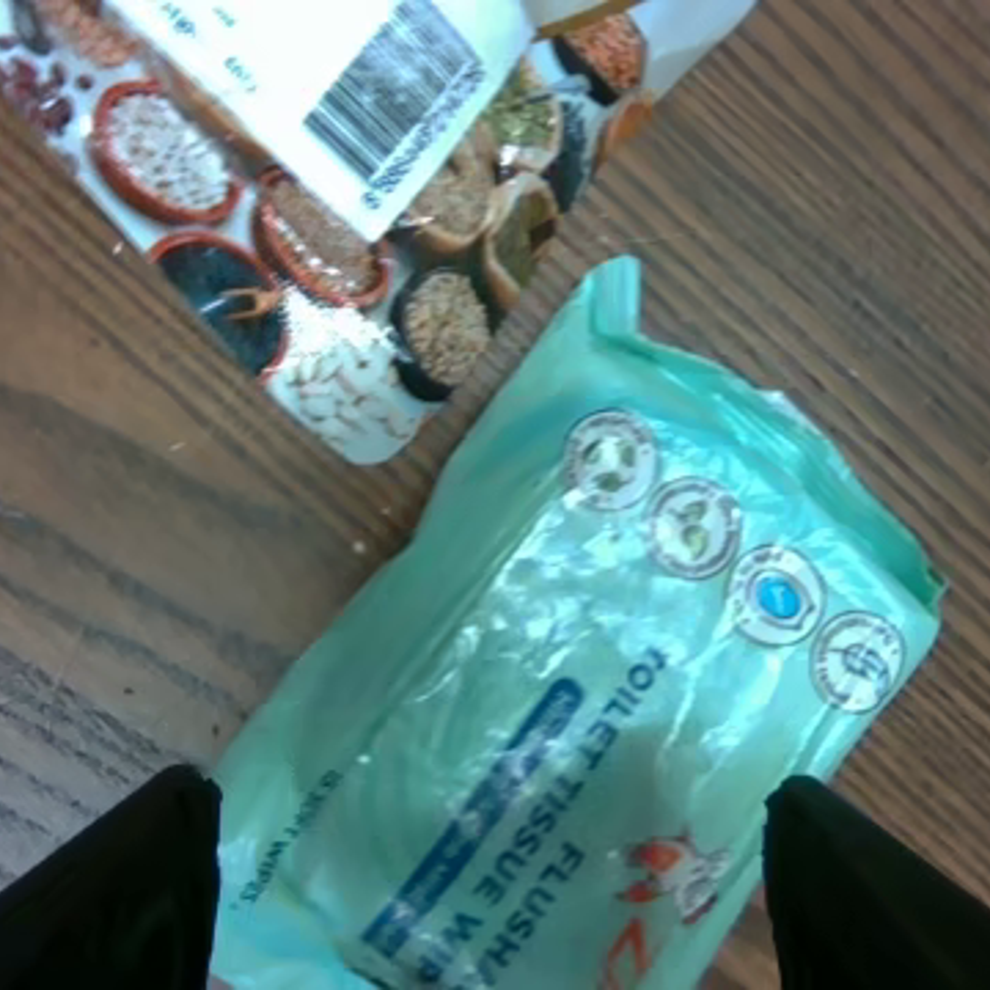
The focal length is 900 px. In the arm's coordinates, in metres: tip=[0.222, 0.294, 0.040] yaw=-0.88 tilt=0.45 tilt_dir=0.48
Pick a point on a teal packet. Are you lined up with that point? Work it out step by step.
Teal packet: at (633, 644)
Where the gripper would land: (494, 761)
Error right in the image ≈ 0.019 m
Error up in the image ≈ 0.015 m
Image right, in the arm's axes = (cos(yaw), sin(yaw)) = (cos(-0.88), sin(-0.88)) = (0.637, -0.771)
Image up, in the arm's axes = (-sin(yaw), cos(yaw)) = (0.771, 0.637)
Move = error right · image right + error up · image up = 0.019 · (0.637, -0.771) + 0.015 · (0.771, 0.637) = (0.024, -0.005) m
Goal = tip + move = (0.222, 0.294) + (0.024, -0.005) = (0.246, 0.289) m
Length of the move = √(0.024² + (-0.005)²) = 0.025 m
Lined up (within 0.02 m)? 0.025 ≥ 0.02, so no
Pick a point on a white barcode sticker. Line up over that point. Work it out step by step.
White barcode sticker: at (358, 81)
Where the gripper would land: (494, 761)
Error right in the image ≈ -0.019 m
Error up in the image ≈ 0.091 m
Image right, in the arm's axes = (cos(yaw), sin(yaw)) = (cos(-0.88), sin(-0.88)) = (0.637, -0.771)
Image up, in the arm's axes = (-sin(yaw), cos(yaw)) = (0.771, 0.637)
Move = error right · image right + error up · image up = -0.019 · (0.637, -0.771) + 0.091 · (0.771, 0.637) = (0.058, 0.073) m
Goal = tip + move = (0.222, 0.294) + (0.058, 0.073) = (0.280, 0.367) m
Length of the move = √(0.058² + 0.073²) = 0.093 m
Lined up already (within 0.02 m)? 0.093 ≥ 0.02, so no
